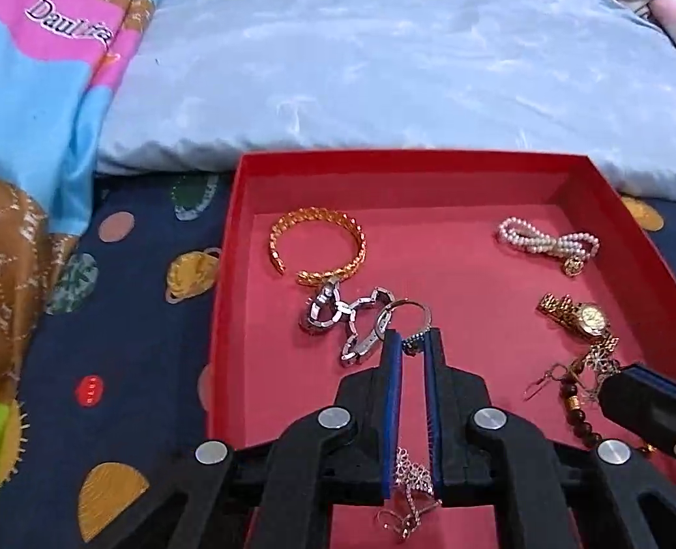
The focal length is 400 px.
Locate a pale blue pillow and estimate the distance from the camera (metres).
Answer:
(412,55), 0.345 metres

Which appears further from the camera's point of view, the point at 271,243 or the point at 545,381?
the point at 271,243

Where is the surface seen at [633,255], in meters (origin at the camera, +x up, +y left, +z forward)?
(0.008, -0.180, 0.198)

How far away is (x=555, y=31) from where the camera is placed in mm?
478

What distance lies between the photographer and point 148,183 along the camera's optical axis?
0.29 m

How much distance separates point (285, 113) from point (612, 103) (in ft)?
1.13

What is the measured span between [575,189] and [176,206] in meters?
0.29

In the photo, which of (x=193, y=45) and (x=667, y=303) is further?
(x=193, y=45)

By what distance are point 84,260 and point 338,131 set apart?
199 mm

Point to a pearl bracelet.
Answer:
(549, 243)

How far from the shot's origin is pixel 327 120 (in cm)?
26.5

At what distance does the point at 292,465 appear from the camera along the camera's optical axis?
0.07 meters

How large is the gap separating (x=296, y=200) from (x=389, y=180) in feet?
0.20

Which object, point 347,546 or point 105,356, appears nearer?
point 347,546

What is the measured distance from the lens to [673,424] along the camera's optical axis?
0.08 meters

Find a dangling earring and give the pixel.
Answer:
[602,365]

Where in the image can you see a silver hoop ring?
(409, 312)

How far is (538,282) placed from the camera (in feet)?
0.74

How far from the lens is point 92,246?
248 mm

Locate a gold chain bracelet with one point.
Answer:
(317, 247)

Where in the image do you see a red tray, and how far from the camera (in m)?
(620,239), 0.209 m

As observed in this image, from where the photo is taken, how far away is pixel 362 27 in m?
0.38

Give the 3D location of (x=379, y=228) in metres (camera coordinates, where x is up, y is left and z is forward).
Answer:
(0.029, -0.026, 0.250)
